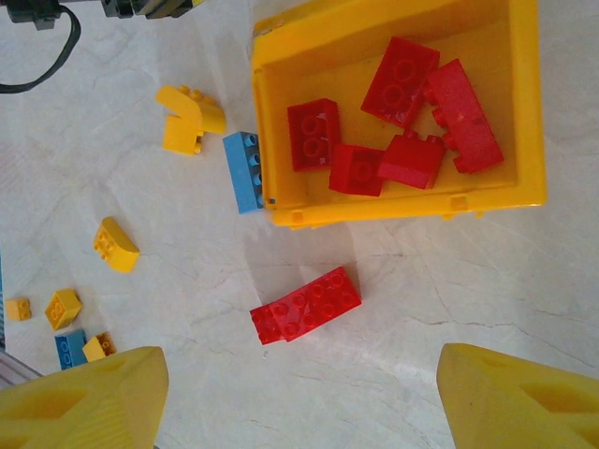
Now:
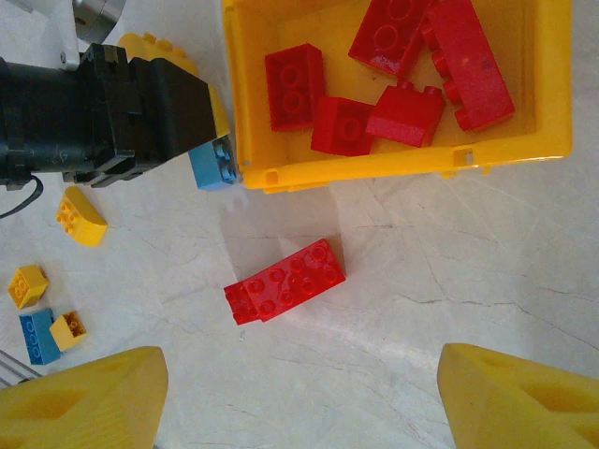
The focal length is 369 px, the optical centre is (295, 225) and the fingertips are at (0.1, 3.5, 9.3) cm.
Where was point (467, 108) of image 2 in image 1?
[463, 157]
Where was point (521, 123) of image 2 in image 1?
[510, 169]
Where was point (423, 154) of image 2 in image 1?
[425, 200]
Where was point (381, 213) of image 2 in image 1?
[392, 243]
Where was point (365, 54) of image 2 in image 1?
[375, 109]
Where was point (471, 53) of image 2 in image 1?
[465, 111]
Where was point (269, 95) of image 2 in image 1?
[291, 141]
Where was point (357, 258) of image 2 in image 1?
[371, 284]
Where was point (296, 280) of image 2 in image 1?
[317, 304]
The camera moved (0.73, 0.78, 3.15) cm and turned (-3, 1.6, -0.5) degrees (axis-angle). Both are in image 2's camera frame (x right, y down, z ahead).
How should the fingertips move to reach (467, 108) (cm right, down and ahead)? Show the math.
In image 1: (463, 157)
Lens distortion: small
With the camera's turn undone = (463, 157) rotated by (3, -1.6, 0.5) degrees = (453, 139)
Parallax in y = 139 - 108 = 31 px
Pixels from centre = 139 - 225 = -86 px
Depth = (focal length * move down - pixels from centre * move ahead) / parallax = (369 * 0.78 - (-86) * 3.15) / 31 = (287.82 - (-270.9)) / 31 = 558.72 / 31 = 18.0 cm
Right of the camera = (x - centre x) * depth / focal length = (467 - 295) * 18.0 / 369 = 8.4 cm
Down from the camera = (y - centre y) * depth / focal length = (108 - 225) * 18.0 / 369 = -5.7 cm
Offset = (right, down, depth) - fingertips = (8.4, -5.7, 18.0) - (0.1, 3.5, 9.3) = (8.3, -9.2, 8.7) cm
Would closing now pinch that exact spot? no
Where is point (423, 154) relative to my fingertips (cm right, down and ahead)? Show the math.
In image 1: (425, 200)
Lens distortion: small
With the camera's turn undone = (425, 200) rotated by (3, -1.6, 0.5) degrees = (414, 182)
Parallax in y = 182 - 154 = 28 px
Pixels from centre = 182 - 225 = -43 px
Depth = (focal length * move down - pixels from centre * move ahead) / parallax = (369 * 0.78 - (-43) * 3.15) / 28 = (287.82 - (-135.45)) / 28 = 423.27 / 28 = 15.1 cm
Right of the camera = (x - centre x) * depth / focal length = (423 - 295) * 15.1 / 369 = 5.2 cm
Down from the camera = (y - centre y) * depth / focal length = (154 - 225) * 15.1 / 369 = -2.9 cm
Offset = (right, down, depth) - fingertips = (5.2, -2.9, 15.1) - (0.1, 3.5, 9.3) = (5.1, -6.4, 5.8) cm
Would closing now pinch that exact spot? no
